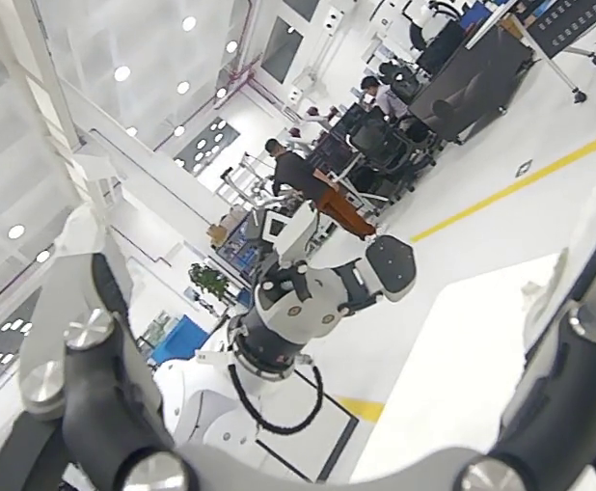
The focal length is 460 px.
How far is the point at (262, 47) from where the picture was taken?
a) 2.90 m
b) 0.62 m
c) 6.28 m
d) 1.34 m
c
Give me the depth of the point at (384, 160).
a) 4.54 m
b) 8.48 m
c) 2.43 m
a
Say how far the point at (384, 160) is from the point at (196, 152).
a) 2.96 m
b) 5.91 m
a
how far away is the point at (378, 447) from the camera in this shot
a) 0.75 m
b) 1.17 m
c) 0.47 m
a
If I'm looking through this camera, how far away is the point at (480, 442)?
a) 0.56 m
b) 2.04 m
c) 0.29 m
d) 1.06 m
a
